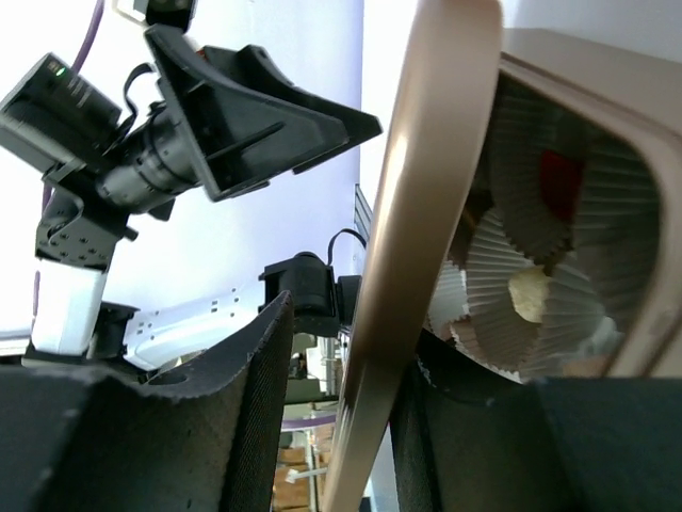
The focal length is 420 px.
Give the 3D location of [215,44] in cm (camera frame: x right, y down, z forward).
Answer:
(-19.8, -32.9, 64.5)

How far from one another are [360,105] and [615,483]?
2.418 ft

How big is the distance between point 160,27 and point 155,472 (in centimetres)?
25.4

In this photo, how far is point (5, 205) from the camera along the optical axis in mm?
677

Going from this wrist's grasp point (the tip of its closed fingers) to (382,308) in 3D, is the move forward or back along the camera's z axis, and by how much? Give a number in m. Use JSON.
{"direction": "back", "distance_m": 0.068}

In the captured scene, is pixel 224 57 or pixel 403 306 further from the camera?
pixel 224 57

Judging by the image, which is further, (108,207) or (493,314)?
(108,207)

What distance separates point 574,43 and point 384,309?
5.76 inches

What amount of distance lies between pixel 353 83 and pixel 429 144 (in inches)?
27.08

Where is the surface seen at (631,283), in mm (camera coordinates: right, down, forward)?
(82, 8, 118)

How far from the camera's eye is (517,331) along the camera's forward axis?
19.3 cm

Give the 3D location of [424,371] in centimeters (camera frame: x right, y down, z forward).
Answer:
(1.6, 2.3, 8.2)

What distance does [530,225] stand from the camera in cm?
17.3

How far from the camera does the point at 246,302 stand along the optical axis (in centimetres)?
48.1

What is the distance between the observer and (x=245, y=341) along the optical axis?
3.95 inches

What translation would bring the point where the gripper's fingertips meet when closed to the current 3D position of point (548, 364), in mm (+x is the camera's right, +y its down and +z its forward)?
(87, 27, 20)

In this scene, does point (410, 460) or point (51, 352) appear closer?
point (410, 460)

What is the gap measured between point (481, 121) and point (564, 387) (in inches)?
1.66

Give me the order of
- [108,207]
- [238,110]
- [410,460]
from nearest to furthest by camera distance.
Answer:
1. [410,460]
2. [238,110]
3. [108,207]

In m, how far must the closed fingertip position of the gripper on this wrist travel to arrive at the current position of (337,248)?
0.684

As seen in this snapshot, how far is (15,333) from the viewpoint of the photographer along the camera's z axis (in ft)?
2.564

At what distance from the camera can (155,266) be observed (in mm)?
804

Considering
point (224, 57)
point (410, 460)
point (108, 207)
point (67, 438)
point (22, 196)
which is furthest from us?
point (22, 196)

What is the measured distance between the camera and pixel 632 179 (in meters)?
0.129

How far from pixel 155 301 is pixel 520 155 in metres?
0.808

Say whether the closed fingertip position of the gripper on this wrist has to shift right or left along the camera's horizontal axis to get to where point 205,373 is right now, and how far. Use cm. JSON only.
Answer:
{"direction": "left", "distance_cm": 2.4}

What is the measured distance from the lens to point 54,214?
32.8 centimetres
